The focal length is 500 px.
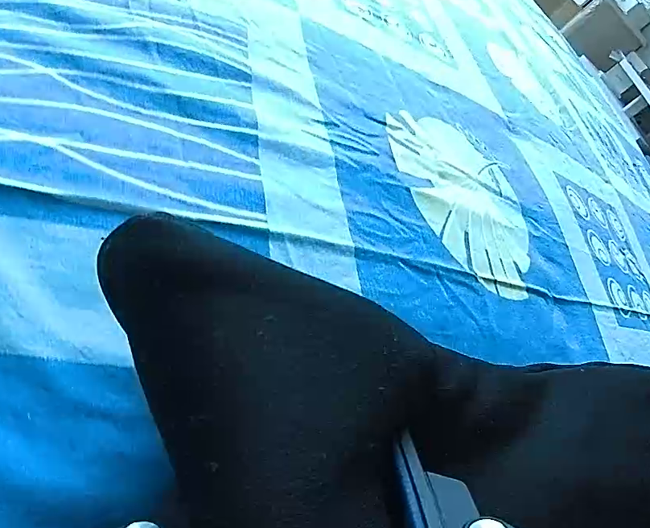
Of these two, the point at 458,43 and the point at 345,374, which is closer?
the point at 345,374

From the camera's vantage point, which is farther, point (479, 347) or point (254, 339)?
point (479, 347)

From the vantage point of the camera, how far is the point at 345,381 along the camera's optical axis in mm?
114

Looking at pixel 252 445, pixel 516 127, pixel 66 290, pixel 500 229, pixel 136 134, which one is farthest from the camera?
pixel 516 127

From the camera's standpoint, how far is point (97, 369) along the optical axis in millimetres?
119

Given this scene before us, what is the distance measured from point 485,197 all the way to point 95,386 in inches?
9.76

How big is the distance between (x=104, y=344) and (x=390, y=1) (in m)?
0.414

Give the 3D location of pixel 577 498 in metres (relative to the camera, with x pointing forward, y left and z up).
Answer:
(0.158, -0.099, -0.088)

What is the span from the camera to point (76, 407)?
0.364 ft

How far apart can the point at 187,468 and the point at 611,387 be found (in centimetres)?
19.6

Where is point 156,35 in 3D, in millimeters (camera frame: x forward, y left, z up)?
(204, 77, 109)

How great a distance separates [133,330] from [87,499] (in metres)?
0.044

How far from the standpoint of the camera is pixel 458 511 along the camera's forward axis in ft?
0.288

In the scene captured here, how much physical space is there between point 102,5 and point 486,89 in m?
0.338

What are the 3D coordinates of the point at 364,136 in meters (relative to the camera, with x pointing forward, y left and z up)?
(0.247, -0.020, 0.065)

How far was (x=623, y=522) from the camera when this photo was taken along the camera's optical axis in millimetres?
157

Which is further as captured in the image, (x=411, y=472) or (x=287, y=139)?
(x=287, y=139)

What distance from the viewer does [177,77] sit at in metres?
0.196

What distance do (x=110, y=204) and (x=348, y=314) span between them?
3.29 inches

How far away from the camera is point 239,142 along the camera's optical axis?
0.194m

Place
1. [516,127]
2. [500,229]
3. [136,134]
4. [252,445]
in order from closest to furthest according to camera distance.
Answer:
[252,445] < [136,134] < [500,229] < [516,127]

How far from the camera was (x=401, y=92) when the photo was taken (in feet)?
1.007

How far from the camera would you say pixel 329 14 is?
318 mm
